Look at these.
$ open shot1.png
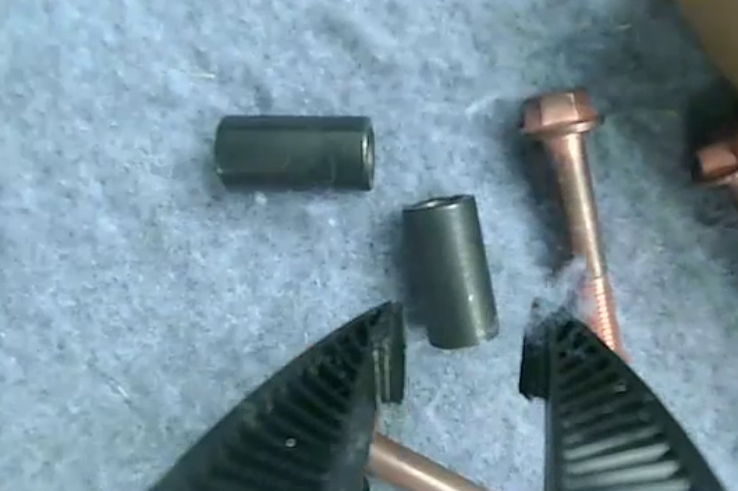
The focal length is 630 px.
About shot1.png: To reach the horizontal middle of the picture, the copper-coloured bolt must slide left.
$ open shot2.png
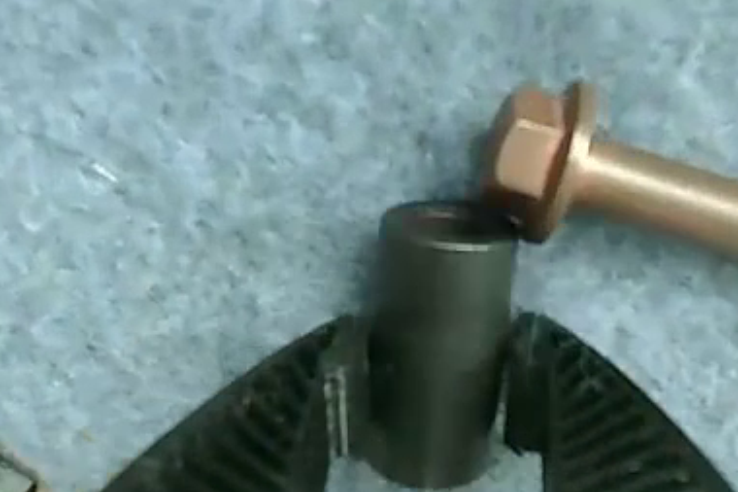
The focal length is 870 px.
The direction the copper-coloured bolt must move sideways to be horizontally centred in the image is left.
